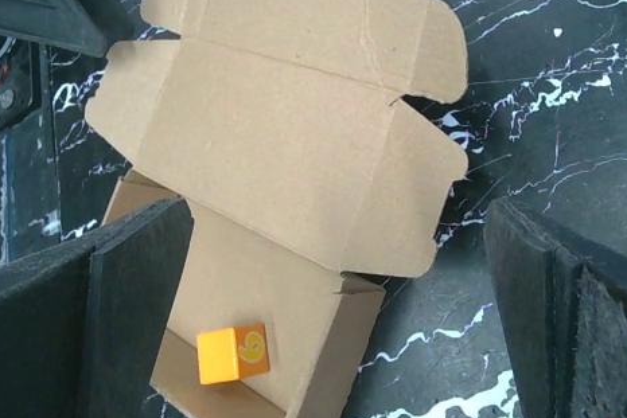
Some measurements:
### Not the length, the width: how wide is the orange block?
3.9 cm

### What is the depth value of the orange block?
29.7 cm

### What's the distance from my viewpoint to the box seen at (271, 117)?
28.8 cm

